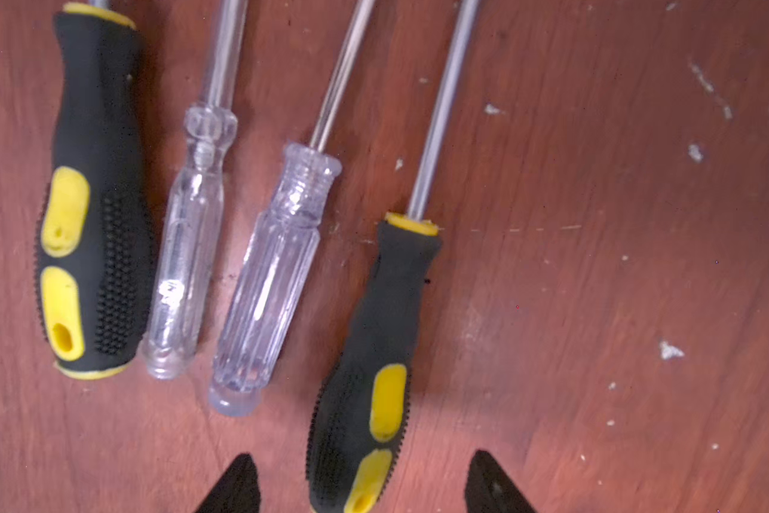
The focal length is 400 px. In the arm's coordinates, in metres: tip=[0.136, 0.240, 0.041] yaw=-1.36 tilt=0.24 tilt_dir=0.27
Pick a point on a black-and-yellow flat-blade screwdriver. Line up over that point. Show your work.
Black-and-yellow flat-blade screwdriver: pixel (371, 342)
Where the gripper would land: (364, 444)
Gap right in the picture ≈ 0.001 m
Gap up in the picture ≈ 0.024 m
Picture right, in the arm's axes = (cos(yaw), sin(yaw)) = (cos(-1.36), sin(-1.36)) = (0.209, -0.978)
Picture up, in the arm's axes = (-sin(yaw), cos(yaw)) = (0.978, 0.209)
Move = gap right × picture right + gap up × picture up = 0.001 × (0.209, -0.978) + 0.024 × (0.978, 0.209) = (0.024, 0.004) m
Target = tip + move = (0.136, 0.240) + (0.024, 0.004) = (0.160, 0.244) m
Length of the move = √(0.024² + 0.004²) = 0.024 m
Lined up before the move (within 0.02 m)? 0.024 ≥ 0.02, so no
